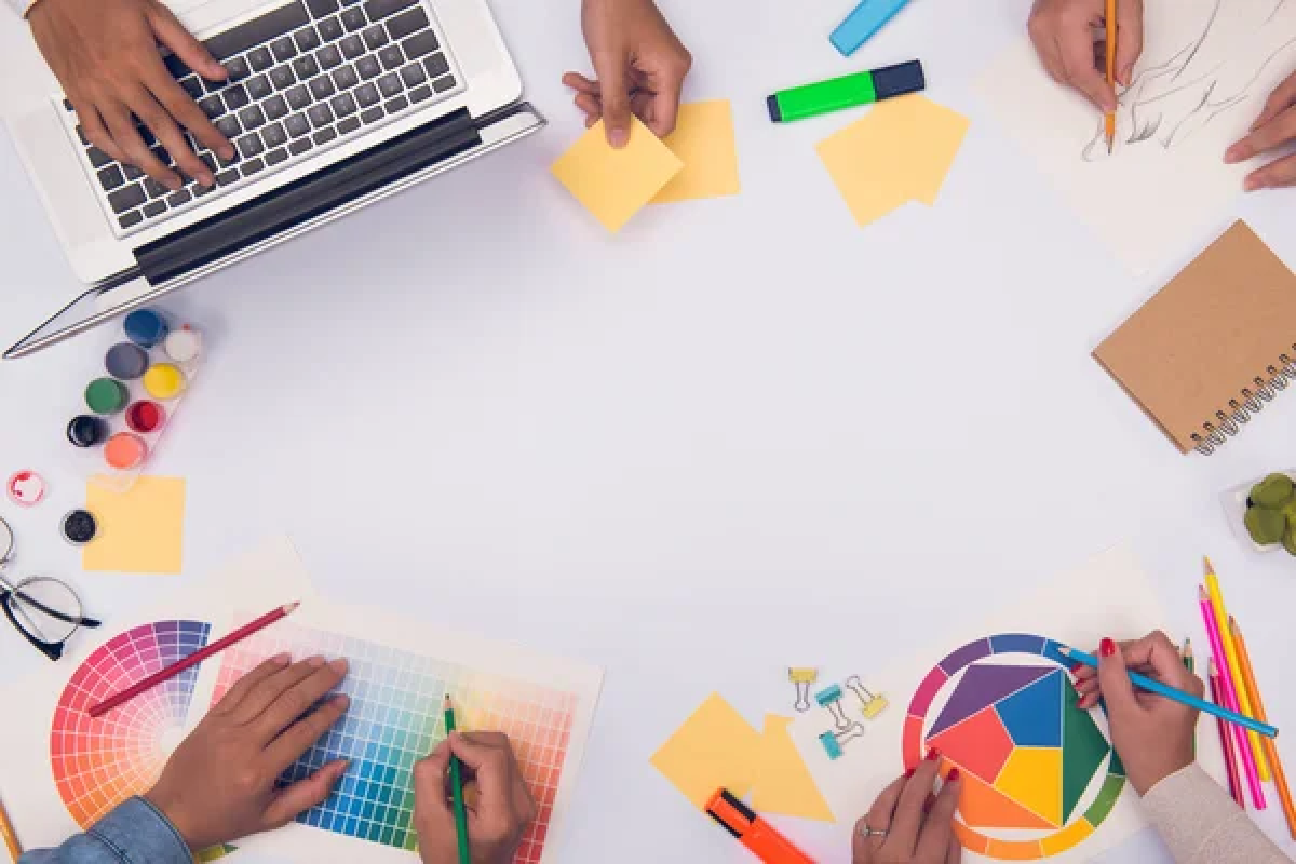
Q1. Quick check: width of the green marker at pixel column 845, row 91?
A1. Best guess: 0.02 metres.

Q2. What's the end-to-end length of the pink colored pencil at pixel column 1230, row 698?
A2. I make the pink colored pencil at pixel column 1230, row 698 about 0.17 metres.

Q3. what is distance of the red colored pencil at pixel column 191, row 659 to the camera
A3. The red colored pencil at pixel column 191, row 659 sits about 1.21 metres away.

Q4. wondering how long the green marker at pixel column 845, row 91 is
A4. Best guess, 0.12 metres.

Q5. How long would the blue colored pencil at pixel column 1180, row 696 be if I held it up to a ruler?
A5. close to 0.17 metres

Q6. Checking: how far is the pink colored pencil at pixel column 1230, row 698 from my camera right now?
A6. Its depth is about 1.21 metres.

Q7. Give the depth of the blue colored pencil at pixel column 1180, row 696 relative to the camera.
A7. Roughly 1.18 metres.

